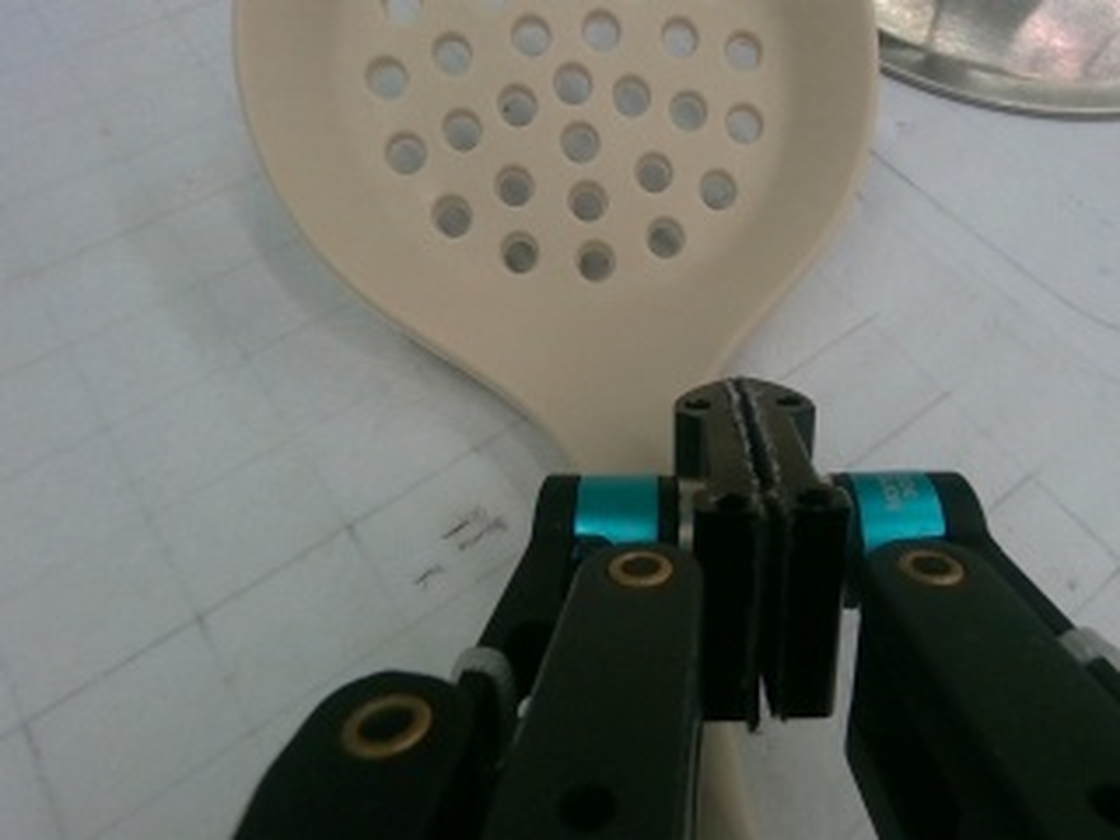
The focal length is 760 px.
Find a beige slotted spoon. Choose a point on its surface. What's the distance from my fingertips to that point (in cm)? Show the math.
Where the fingertips would meet: at (717, 463), depth: about 11.2 cm
Beige slotted spoon: at (561, 166), depth: about 11.7 cm
Ahead = object depth - fingertip depth = 11.7 - 11.2 = 0.5 cm
Right of the fingertips: about -2.4 cm
Down from the fingertips: about -4.6 cm
Distance = sqrt(ahead^2 + right^2 + down^2) = sqrt(0.5^2 + (-2.4)^2 + (-4.6)^2) = 5.2 cm
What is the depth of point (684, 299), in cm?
11.9
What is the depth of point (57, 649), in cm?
10.7
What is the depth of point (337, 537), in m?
0.12
